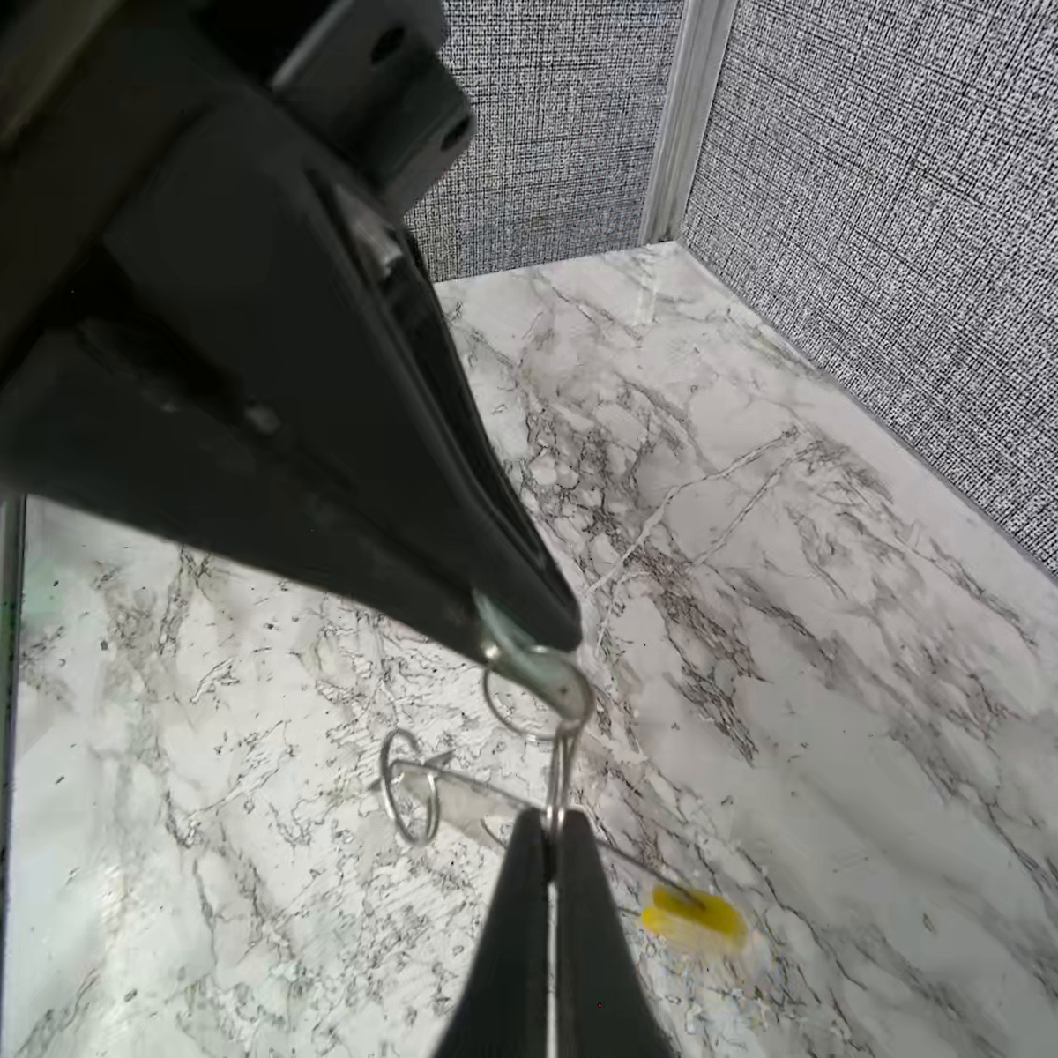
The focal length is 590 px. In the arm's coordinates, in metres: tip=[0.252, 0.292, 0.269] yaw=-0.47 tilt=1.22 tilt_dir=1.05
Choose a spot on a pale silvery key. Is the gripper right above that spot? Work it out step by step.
Pale silvery key: at (544, 675)
Spot straight below the gripper: (488, 1013)
Gap right in the picture ≈ -0.003 m
Gap up in the picture ≈ 0.019 m
Picture right, in the arm's axes = (cos(yaw), sin(yaw)) = (cos(-0.47), sin(-0.47)) = (0.892, -0.453)
Picture up, in the arm's axes = (-sin(yaw), cos(yaw)) = (0.453, 0.892)
Move = gap right × picture right + gap up × picture up = -0.003 × (0.892, -0.453) + 0.019 × (0.453, 0.892) = (0.006, 0.018) m
New position = tip + move = (0.252, 0.292) + (0.006, 0.018) = (0.258, 0.310) m
Distance to move = √(0.006² + 0.018²) = 0.019 m
Lined up (within 0.02 m)? 0.019 < 0.02, so yes
